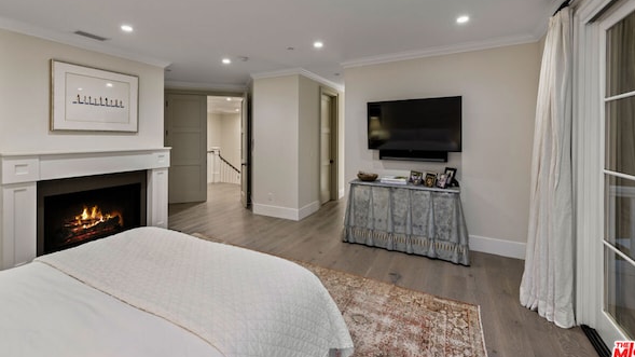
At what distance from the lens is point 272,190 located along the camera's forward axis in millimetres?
5232

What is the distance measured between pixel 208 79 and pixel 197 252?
4.67 meters

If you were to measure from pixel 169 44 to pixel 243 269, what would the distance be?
10.7 ft

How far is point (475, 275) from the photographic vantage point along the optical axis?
3036 mm

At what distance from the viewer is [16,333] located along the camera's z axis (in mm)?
994

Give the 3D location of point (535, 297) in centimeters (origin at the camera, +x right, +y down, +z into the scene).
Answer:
(171, 93, 241)

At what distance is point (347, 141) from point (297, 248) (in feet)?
5.51

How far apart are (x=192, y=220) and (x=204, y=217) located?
26 cm

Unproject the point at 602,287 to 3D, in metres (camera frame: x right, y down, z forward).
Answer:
(1.91, 0.73, 2.06)

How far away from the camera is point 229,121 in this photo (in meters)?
10.2

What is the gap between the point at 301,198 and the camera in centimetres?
510

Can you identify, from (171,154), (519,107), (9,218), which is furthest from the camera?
(171,154)

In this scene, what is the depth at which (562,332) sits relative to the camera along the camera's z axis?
7.00 ft

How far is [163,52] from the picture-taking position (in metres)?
3.87

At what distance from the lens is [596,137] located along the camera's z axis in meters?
2.08

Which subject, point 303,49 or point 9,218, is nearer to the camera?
point 9,218

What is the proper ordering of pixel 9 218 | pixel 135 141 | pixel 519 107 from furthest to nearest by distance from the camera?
1. pixel 135 141
2. pixel 519 107
3. pixel 9 218

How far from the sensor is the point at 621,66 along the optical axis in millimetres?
1875

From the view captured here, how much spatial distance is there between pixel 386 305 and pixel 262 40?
3.07 metres

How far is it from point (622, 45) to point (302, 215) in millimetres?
4149

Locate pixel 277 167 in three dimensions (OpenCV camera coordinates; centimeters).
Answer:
(-69, -19, 514)

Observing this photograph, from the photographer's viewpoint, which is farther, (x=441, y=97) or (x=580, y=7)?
(x=441, y=97)
